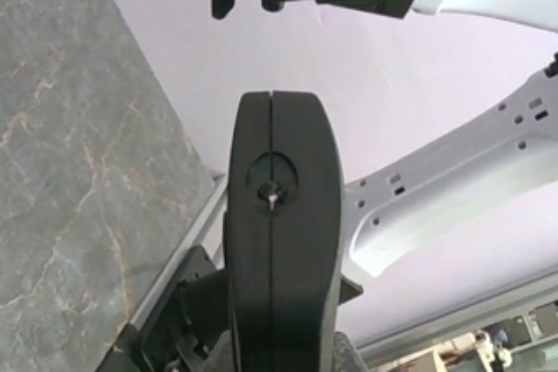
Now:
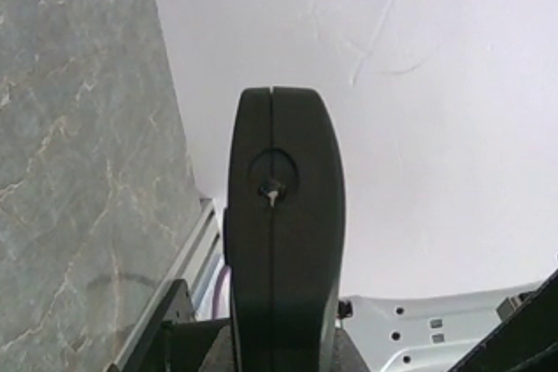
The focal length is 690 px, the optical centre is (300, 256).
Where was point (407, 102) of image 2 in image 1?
[380, 25]
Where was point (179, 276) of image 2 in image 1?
[197, 243]
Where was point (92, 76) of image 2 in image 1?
[50, 75]
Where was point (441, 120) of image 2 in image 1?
[417, 32]
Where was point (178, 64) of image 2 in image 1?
[156, 55]
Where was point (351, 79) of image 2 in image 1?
[319, 20]
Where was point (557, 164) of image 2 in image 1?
[547, 40]
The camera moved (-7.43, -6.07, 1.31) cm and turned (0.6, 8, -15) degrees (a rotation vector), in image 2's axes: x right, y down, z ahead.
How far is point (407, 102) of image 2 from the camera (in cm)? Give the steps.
Same point in image 1: (380, 25)
Lens distortion: small
With the camera's turn undone = (380, 25) rotated by (-0.6, -8, 15) degrees = (339, 51)
Disparity in x = 339 - 407 = -68 px
Pixels from centre = 339 - 300 = 39 px
Depth = (focal length · move right - pixels from centre · move ahead) / disparity = (690 · (-7.43) - 39 · 1.31) / (-68) = (-5126.7 - 51.09) / (-68) = -5177.79 / (-68) = 76.1 cm
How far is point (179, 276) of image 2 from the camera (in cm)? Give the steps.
Same point in image 1: (197, 243)
Lens distortion: small
With the camera's turn undone = (197, 243) rotated by (-0.6, -8, 15) degrees = (103, 210)
Disparity in x = 103 - 179 = -76 px
Pixels from centre = 103 - 300 = -197 px
Depth = (focal length · move right - pixels from centre · move ahead) / disparity = (690 · (-7.43) - (-197) · 1.31) / (-76) = (-5126.7 - (-258.07)) / (-76) = -4868.63 / (-76) = 64.1 cm
